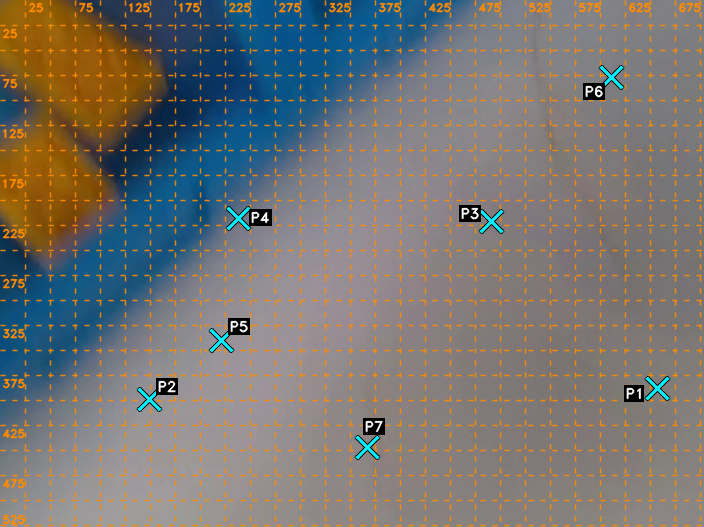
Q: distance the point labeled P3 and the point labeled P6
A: 80 millimetres
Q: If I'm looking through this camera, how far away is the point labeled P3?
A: 305 millimetres
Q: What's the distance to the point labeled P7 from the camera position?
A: 273 millimetres
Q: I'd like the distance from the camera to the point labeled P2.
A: 271 millimetres
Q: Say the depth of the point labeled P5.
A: 280 millimetres
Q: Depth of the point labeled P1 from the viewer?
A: 290 millimetres
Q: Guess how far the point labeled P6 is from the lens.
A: 332 millimetres
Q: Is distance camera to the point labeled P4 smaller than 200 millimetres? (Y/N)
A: N
